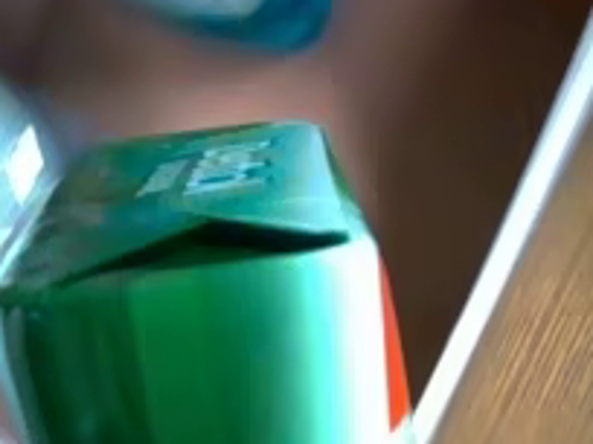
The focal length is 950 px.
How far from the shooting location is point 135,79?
0.347 metres

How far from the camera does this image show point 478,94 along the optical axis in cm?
31.7

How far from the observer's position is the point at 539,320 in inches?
11.91

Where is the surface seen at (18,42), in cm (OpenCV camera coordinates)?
(-9.7, -6.2, 34.6)

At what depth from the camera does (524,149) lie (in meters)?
0.310

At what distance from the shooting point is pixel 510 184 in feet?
1.017

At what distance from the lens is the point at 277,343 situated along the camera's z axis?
0.177ft

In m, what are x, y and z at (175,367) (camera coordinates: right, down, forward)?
(-0.007, 0.008, 0.053)

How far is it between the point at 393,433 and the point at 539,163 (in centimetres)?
26.2

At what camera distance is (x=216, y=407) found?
0.177 ft

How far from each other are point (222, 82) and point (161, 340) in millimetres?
292

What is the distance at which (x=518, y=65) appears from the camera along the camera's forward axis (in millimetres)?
315

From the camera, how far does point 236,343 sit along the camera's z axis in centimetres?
5.3

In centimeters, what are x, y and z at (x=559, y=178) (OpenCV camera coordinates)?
(8.6, -1.4, 30.7)
